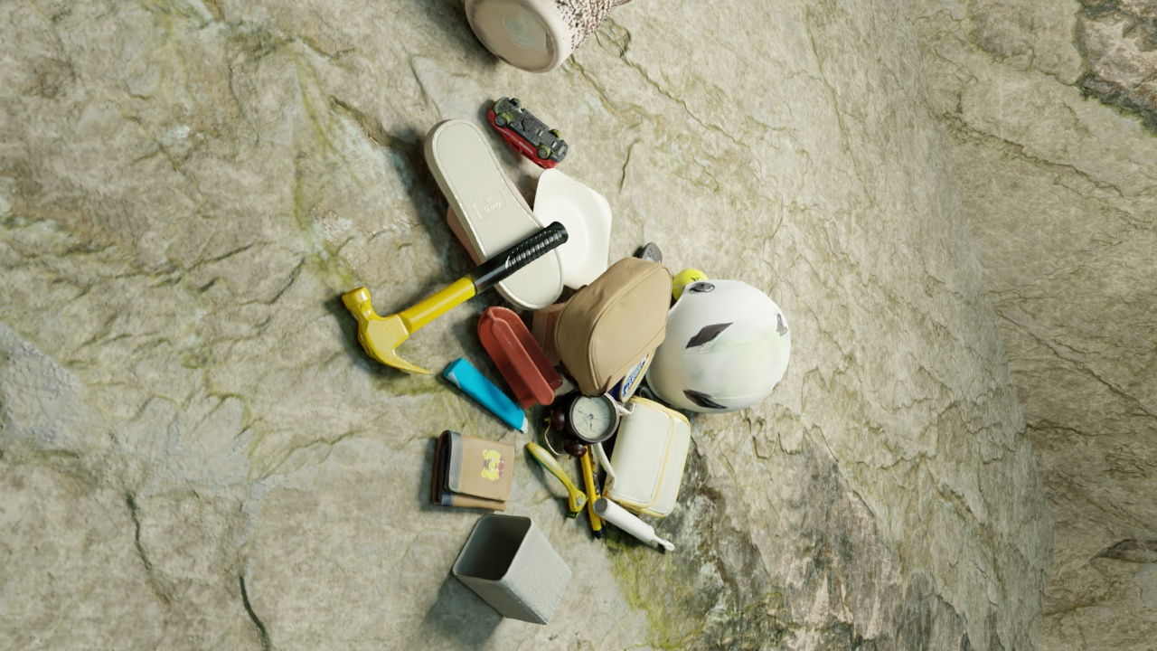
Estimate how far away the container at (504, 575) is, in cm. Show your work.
Opposite edges: (466, 539), (563, 594)
Physical size across the view ≈ 13.7 cm
Apparent size = √((563 − 466)² + (594 − 539)²) = 112 px
Focal length ≈ 830 px
Depth = focal length × physical size ÷ apparent size = 830 × 13.7 ÷ 112 = 101.5 cm
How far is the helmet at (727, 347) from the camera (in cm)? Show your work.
Opposite edges: (654, 355), (790, 355)
Physical size across the view ≈ 22.1 cm
Apparent size = 790 − 654 = 136 px
Depth = focal length × physical size ÷ apparent size = 830 × 22.1 ÷ 136 = 134.9 cm
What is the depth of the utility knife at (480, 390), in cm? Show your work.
Opposite edges: (449, 364), (528, 425)
Physical size across the view ≈ 13.0 cm
Apparent size = √((528 − 449)² + (425 − 364)²) = 100 px
Depth = focal length × physical size ÷ apparent size = 830 × 13.0 ÷ 100 = 107.9 cm
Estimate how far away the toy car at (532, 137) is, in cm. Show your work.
Opposite edges: (491, 104), (563, 160)
Physical size across the view ≈ 12.4 cm
Apparent size = √((563 − 491)² + (160 − 104)²) = 91 px
Depth = focal length × physical size ÷ apparent size = 830 × 12.4 ÷ 91 = 113.1 cm
